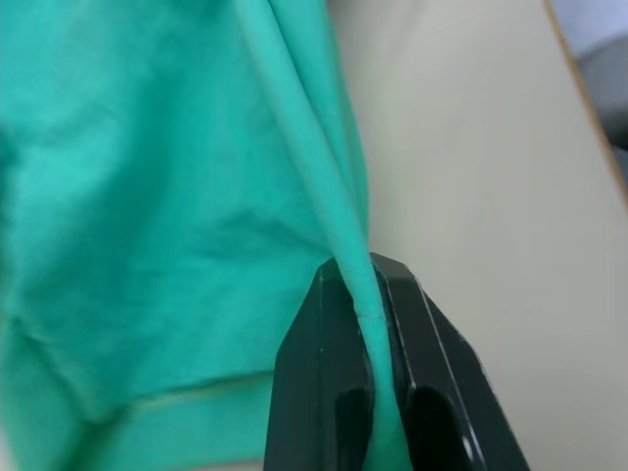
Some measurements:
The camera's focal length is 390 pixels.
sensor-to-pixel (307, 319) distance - 0.066 metres.
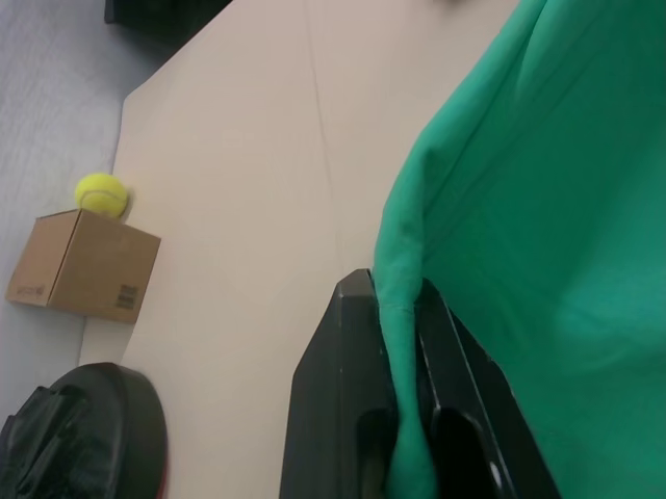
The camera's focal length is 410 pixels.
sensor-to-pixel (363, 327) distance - 0.066 metres.
